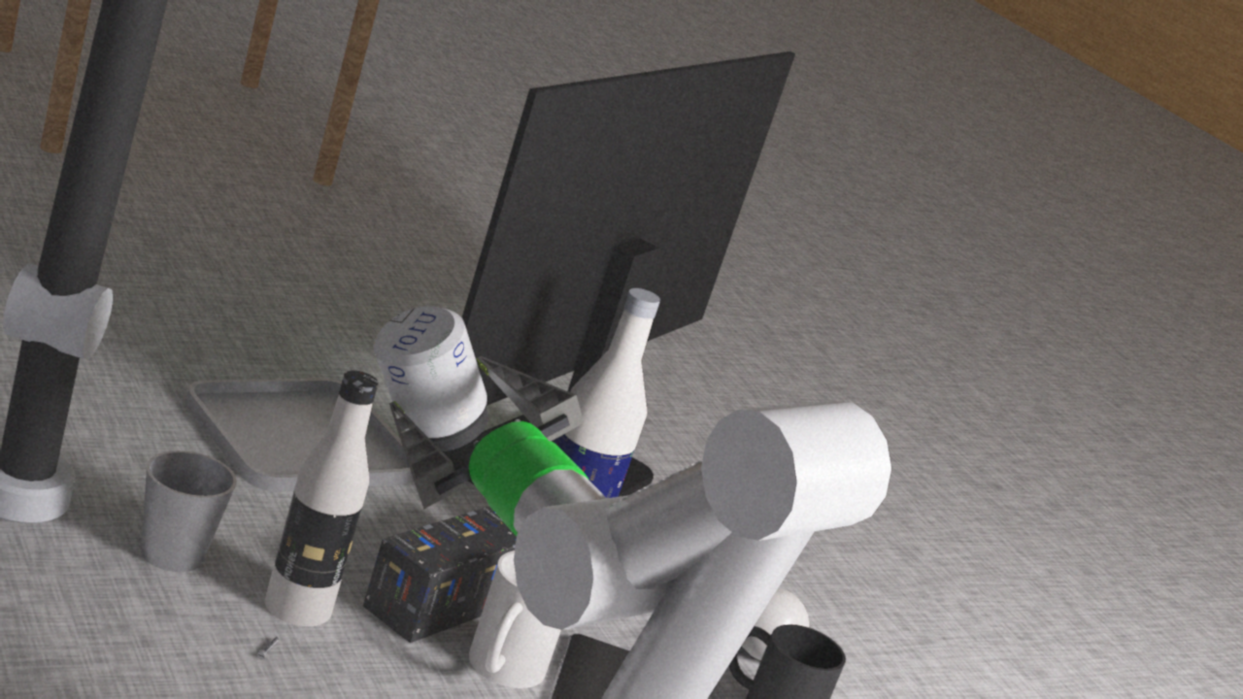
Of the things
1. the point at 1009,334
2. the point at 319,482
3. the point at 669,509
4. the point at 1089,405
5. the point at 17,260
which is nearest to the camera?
the point at 669,509

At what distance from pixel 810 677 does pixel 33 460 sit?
709 millimetres

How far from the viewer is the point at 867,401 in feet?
8.153

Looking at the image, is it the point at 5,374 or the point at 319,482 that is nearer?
the point at 319,482

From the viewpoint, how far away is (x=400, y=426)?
140.8cm

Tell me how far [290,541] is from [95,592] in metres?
0.168

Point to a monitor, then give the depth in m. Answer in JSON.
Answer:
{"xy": [615, 215], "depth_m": 1.857}

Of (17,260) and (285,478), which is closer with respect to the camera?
(285,478)

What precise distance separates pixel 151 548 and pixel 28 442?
5.50 inches

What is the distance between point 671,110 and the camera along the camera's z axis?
1.858 m

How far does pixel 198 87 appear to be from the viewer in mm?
2817

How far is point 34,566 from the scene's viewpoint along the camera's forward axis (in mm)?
1566

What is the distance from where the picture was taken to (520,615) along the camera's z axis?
1590mm

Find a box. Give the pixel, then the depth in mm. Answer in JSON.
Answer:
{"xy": [437, 573], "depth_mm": 1610}

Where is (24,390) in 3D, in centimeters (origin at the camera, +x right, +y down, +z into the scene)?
(-51.3, 3.6, 158.4)

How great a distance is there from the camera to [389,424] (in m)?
2.000

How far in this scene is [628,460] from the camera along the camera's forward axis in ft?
5.813

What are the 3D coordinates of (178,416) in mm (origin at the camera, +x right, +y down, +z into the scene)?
(-452, 68, 1876)

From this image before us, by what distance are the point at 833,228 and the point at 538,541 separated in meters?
2.004
